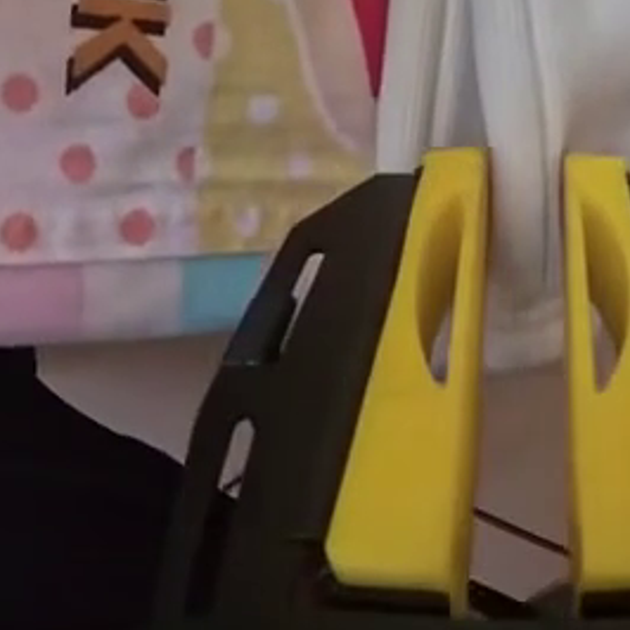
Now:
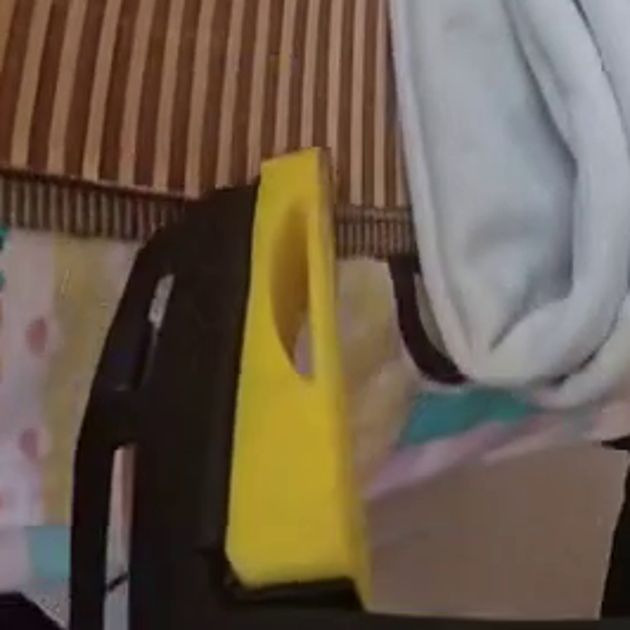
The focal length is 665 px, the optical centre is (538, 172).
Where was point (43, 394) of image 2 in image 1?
[207, 103]
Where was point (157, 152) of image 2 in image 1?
out of view
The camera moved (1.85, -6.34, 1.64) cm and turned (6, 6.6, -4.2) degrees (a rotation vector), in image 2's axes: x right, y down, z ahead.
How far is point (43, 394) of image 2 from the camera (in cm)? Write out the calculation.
Match in image 1: (207, 103)
Lens distortion: too large to triangulate
Depth ≈ 13.1 cm
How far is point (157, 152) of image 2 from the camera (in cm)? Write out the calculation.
Match in image 1: out of view, so can't triangulate
Depth ≈ 15.3 cm
